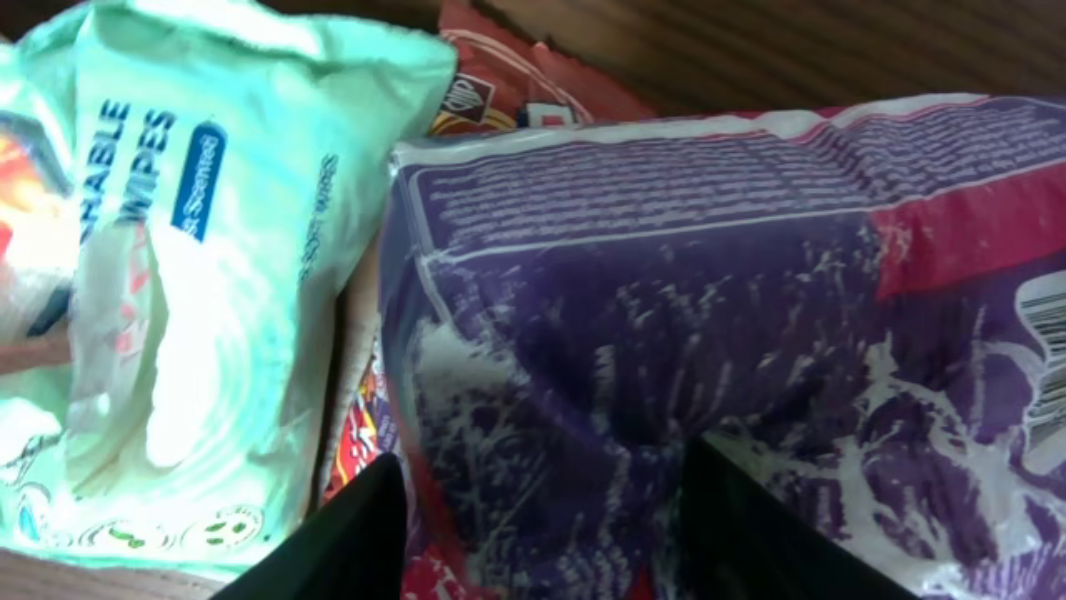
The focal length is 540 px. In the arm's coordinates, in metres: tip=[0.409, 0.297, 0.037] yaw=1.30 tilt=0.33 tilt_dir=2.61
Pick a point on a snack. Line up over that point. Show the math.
Snack: at (768, 282)
Where the gripper would land: (526, 496)
Offset right in the image ≈ 0.030 m
Offset up in the image ≈ 0.039 m
Image right, in the arm's axes = (cos(yaw), sin(yaw)) = (cos(1.30), sin(1.30)) = (0.267, 0.964)
Image up, in the arm's axes = (-sin(yaw), cos(yaw)) = (-0.964, 0.267)
Move = offset right × image right + offset up × image up = 0.030 × (0.267, 0.964) + 0.039 × (-0.964, 0.267) = (-0.030, 0.039) m
Target = tip + move = (0.409, 0.297) + (-0.030, 0.039) = (0.379, 0.336) m
Length of the move = √((-0.030)² + 0.039²) = 0.049 m
Already lined up (within 0.02 m)? 0.049 ≥ 0.02, so no
